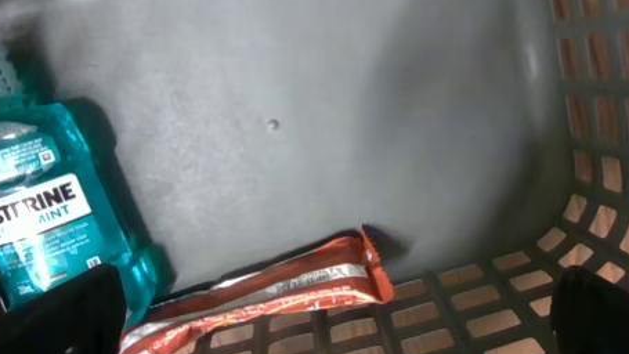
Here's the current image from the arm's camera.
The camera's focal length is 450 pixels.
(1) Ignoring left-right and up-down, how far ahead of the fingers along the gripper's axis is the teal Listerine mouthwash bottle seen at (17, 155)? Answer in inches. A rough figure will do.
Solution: Close to 5 in.
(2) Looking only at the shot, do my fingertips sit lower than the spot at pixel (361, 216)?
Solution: Yes.
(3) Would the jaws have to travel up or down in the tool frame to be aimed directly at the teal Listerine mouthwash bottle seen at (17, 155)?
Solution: Shift down.
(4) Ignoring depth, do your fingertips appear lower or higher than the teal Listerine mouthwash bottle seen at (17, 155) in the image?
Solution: The fingertips are lower in the image.
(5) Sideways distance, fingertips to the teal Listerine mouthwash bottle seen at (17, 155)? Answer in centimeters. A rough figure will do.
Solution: 16 cm left, roughly.
